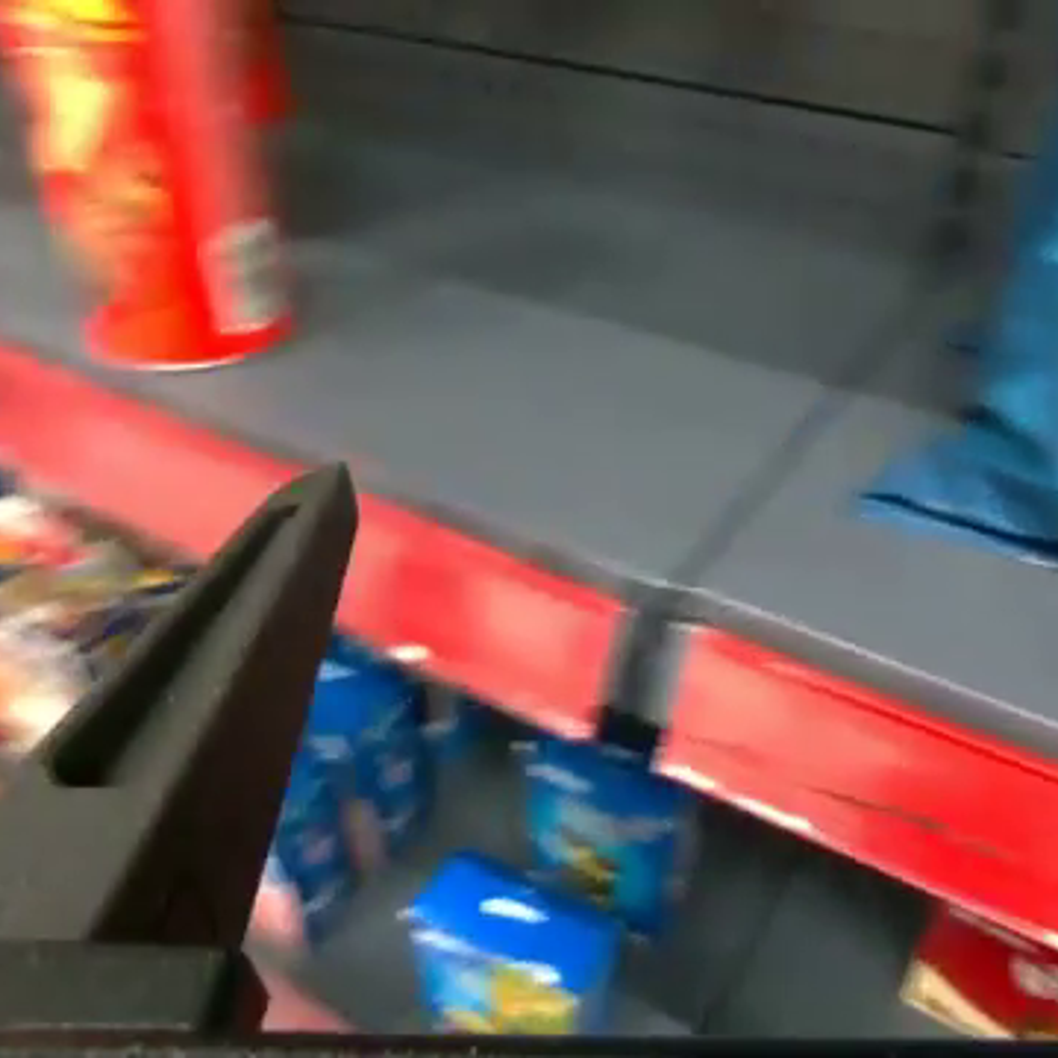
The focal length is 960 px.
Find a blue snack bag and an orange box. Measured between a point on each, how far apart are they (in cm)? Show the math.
Blue snack bag: pixel (512, 944), depth ≈ 49.5 cm
Orange box: pixel (127, 69), depth ≈ 28.7 cm
Difference in the image plane ≈ 36.4 cm
Depth difference = 49.5 - 28.7 = 20.8 cm
Distance = √(difference in the image plane² + depth difference²) = √(36.4² + 20.8²) = 41.9 cm
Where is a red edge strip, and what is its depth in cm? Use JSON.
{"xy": [1035, 847], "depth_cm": 23.1}
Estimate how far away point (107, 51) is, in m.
0.28
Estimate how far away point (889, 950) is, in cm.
62.8
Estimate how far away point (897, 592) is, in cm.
26.7
